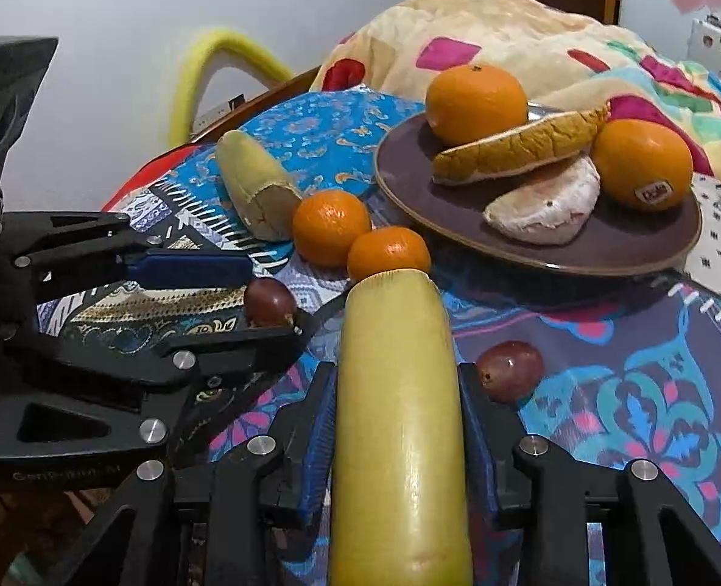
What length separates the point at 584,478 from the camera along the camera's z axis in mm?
63

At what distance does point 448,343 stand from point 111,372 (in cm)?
9.8

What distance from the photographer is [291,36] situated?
1.20 m

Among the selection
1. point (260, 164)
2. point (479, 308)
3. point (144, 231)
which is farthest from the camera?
point (144, 231)

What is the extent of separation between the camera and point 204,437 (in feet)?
0.40

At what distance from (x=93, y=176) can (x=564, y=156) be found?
1.21 m

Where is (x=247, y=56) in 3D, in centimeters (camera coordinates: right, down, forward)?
(-41.5, -81.9, 109.3)

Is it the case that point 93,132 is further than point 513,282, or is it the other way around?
point 93,132

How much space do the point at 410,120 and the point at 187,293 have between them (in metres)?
0.18

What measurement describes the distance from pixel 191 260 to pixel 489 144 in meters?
0.14

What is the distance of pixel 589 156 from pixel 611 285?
76mm

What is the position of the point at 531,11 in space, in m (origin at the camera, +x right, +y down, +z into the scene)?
(0.370, -0.634, 0.605)

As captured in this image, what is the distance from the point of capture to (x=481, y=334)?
0.451 feet

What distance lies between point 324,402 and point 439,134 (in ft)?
0.60

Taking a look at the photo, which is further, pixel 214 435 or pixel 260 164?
pixel 260 164

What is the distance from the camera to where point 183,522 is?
0.215 feet

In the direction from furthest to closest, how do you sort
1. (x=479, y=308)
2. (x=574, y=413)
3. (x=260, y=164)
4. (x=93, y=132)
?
(x=93, y=132), (x=260, y=164), (x=479, y=308), (x=574, y=413)

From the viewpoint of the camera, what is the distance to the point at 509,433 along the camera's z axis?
80mm

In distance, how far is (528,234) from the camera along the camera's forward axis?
148 mm

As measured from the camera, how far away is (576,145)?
156 millimetres

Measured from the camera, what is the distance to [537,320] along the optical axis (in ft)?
0.45

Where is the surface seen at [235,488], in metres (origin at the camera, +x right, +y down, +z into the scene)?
(-0.026, 0.039, 0.065)

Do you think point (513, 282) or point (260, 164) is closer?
point (513, 282)
